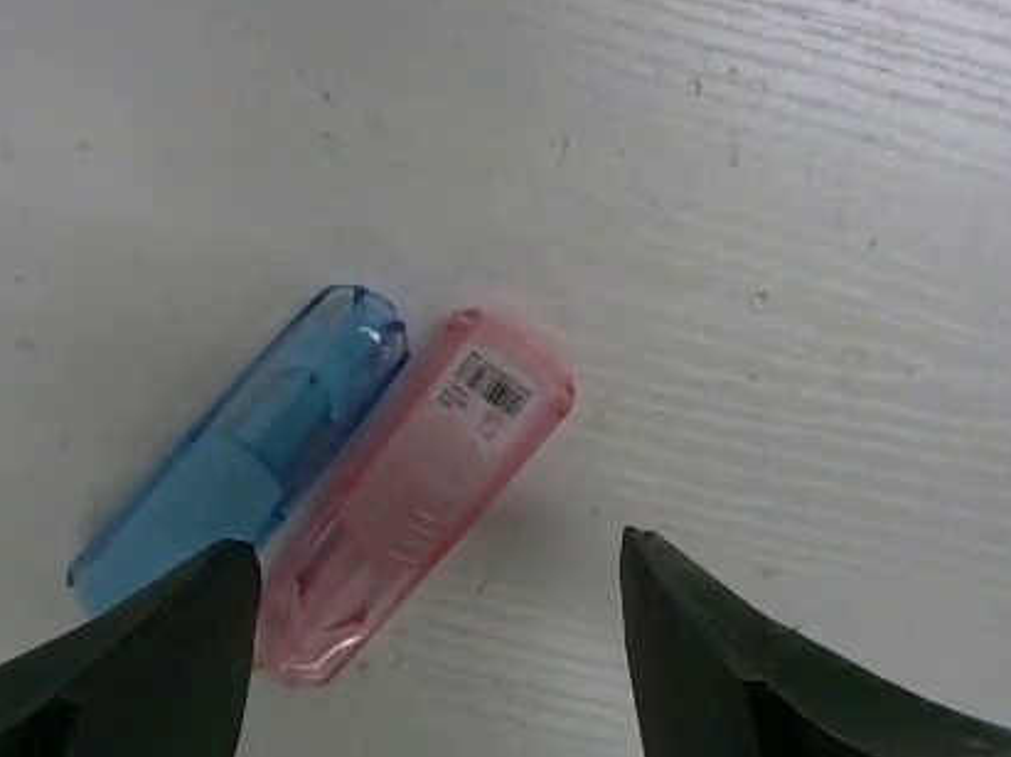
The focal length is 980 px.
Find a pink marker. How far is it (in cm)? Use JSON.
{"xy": [485, 396], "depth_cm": 17.3}
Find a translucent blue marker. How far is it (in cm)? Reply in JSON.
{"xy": [261, 446], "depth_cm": 17.8}
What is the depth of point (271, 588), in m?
0.189
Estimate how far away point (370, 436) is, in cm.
17.9
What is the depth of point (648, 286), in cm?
17.7
